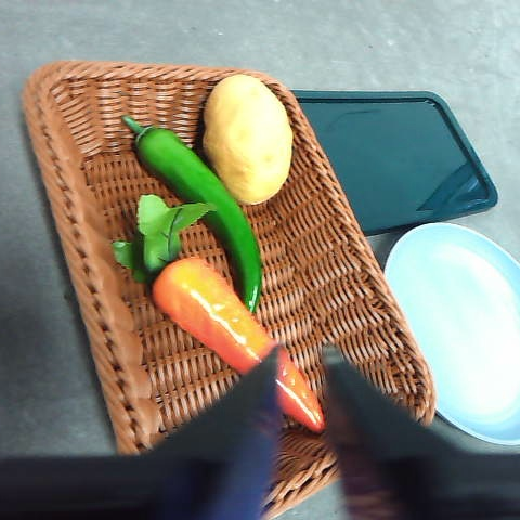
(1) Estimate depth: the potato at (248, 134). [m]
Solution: 0.336 meters
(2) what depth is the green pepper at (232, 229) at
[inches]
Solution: 13.3 inches
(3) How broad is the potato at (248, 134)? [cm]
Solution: 6.6 centimeters
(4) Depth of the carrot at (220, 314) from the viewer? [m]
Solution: 0.295 meters
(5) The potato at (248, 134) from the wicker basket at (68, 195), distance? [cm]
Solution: 12.3 centimeters
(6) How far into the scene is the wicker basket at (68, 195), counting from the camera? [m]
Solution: 0.269 meters
